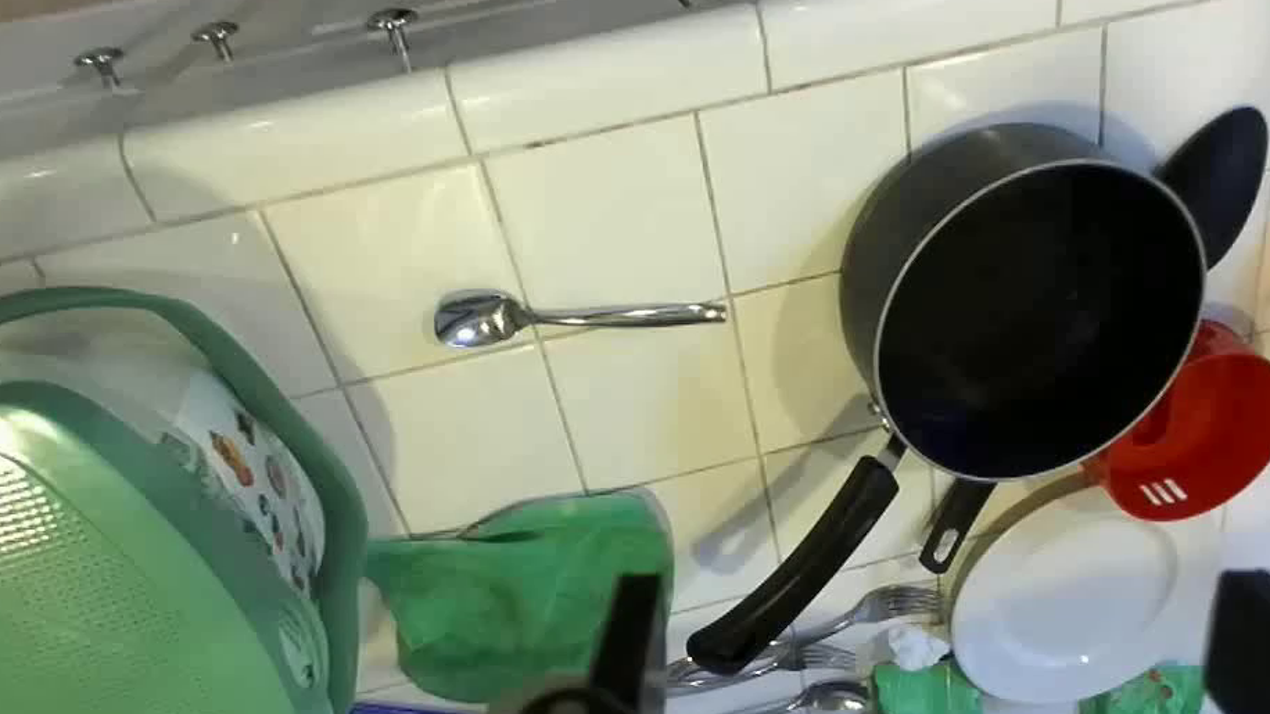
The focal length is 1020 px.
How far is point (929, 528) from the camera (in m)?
0.697
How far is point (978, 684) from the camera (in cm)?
74.4
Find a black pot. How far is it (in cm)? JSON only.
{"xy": [1037, 311], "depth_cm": 61.6}
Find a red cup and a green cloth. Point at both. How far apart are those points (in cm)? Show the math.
Red cup: at (1208, 430), depth: about 65.2 cm
Green cloth: at (508, 602), depth: about 65.8 cm
Offset in the image plane: about 46.4 cm
Depth offset = 65.8 - 65.2 = 0.6 cm
Distance = sqrt(offset in the image plane^2 + depth offset^2) = sqrt(46.4^2 + 0.6^2) = 46.4 cm
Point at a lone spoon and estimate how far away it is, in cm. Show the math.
Pixel: (488, 318)
Edge pixels: (433, 319), (724, 319)
Apparent span = 724 - 433 = 291 px
True span: about 16.1 cm
Depth = focal length * true span / apparent span = 1020 * 16.1 / 291 = 56.4 cm
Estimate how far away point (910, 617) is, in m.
0.728
